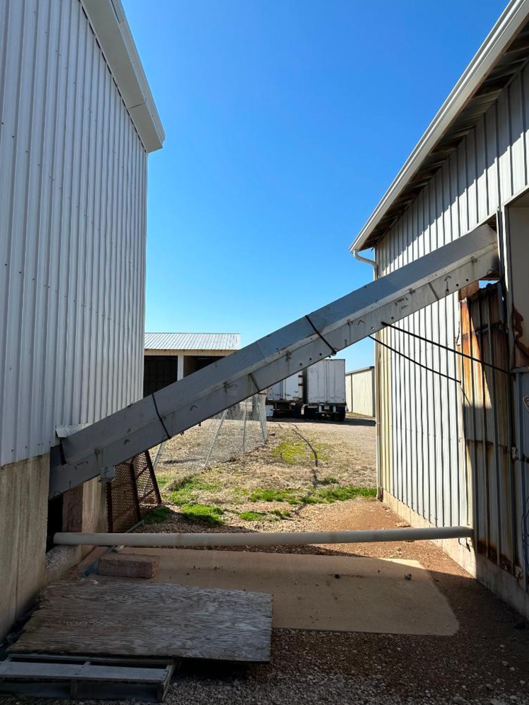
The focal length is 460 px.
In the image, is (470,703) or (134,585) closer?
(470,703)

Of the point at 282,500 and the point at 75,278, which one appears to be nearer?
the point at 75,278

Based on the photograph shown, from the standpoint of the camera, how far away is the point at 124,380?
6951 mm

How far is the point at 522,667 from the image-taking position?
11.1 ft

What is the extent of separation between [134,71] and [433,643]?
7308 millimetres

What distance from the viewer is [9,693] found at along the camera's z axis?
296 centimetres

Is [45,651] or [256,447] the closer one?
[45,651]

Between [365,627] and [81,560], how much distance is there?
3.15 m

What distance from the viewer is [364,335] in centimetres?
440

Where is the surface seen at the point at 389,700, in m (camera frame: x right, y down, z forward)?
(0.81, 2.25, 3.00)

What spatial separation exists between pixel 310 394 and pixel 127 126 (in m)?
24.4

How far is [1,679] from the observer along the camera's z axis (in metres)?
2.99

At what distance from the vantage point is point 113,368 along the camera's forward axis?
20.9 feet

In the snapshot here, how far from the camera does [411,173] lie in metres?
5.99

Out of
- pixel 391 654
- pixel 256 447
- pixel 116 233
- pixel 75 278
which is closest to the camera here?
pixel 391 654

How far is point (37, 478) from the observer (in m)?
4.08

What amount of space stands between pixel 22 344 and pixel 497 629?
4.63 m

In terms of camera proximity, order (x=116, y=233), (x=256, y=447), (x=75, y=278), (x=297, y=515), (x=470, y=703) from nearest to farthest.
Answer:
1. (x=470, y=703)
2. (x=75, y=278)
3. (x=116, y=233)
4. (x=297, y=515)
5. (x=256, y=447)

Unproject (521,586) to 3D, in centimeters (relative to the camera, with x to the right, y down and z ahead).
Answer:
(226, 207, 408)

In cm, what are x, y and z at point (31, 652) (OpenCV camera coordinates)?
(-161, 207, 320)

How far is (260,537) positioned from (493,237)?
3.90 meters

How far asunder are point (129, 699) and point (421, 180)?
6.54m

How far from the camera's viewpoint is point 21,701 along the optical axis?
289 cm
